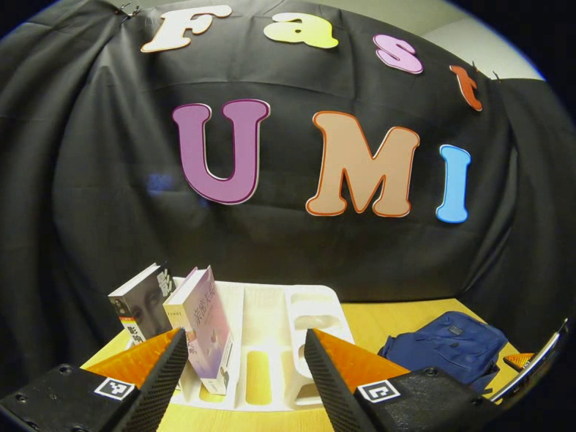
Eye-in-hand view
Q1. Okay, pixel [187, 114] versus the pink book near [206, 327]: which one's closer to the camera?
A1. The pink book near [206, 327]

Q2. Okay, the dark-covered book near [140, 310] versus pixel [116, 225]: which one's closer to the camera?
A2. The dark-covered book near [140, 310]

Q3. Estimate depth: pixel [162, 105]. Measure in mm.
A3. Approx. 534 millimeters

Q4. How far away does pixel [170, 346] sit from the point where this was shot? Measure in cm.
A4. Approx. 10 centimeters

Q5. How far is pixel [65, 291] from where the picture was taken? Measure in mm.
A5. Approx. 437 millimeters

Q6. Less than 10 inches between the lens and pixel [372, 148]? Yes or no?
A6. No

